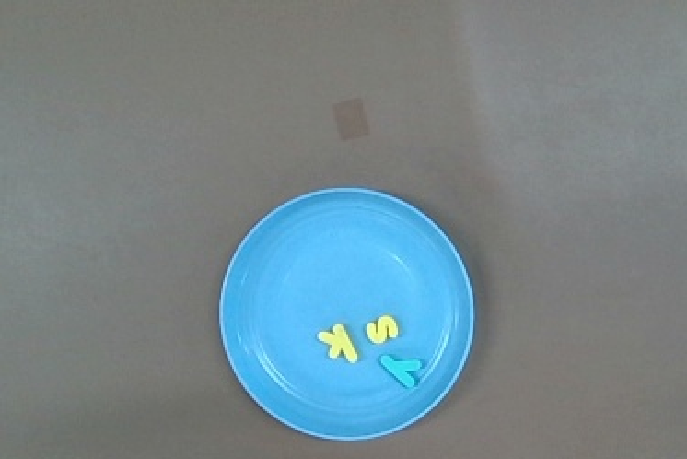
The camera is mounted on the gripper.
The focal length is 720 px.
[request] 9 centimeters wide hole, the blue plate at pixel column 339, row 258 pass or not
(Y/N)
[reply] N
[request] Distance of the blue plate at pixel column 339, row 258 from the lens? Round it.
[reply] Around 57 centimeters.
